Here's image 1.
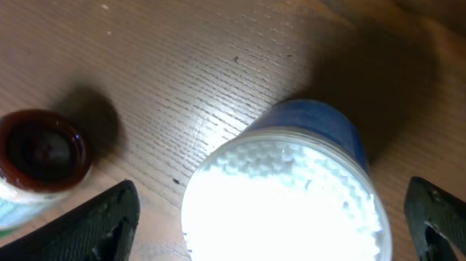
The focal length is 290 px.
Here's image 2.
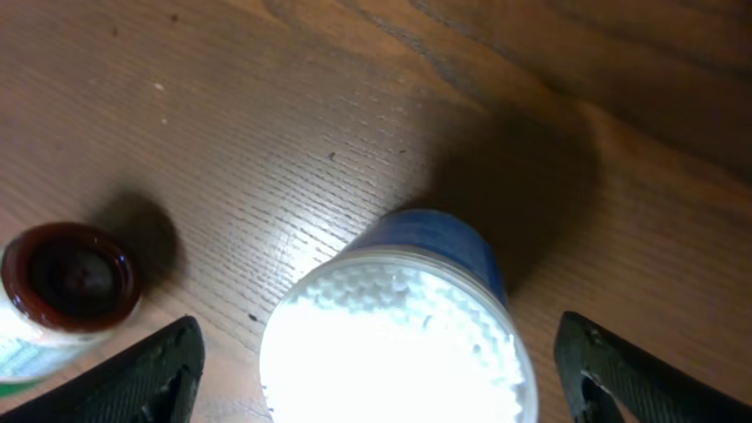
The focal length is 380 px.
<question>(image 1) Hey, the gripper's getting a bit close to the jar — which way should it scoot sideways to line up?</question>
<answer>left</answer>
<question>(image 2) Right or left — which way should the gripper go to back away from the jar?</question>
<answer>right</answer>
